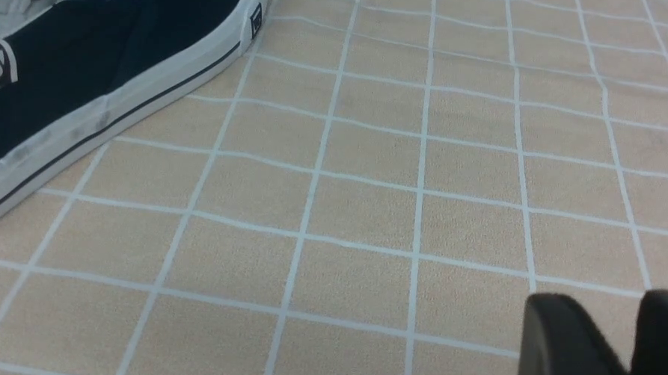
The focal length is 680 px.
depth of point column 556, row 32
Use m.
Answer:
0.431
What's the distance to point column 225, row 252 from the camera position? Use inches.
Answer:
10.8
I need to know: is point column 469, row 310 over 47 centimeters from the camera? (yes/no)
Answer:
no
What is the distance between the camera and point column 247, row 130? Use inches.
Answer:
12.9
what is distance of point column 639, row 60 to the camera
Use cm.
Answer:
42.0
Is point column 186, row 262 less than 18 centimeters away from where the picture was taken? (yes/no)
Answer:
no
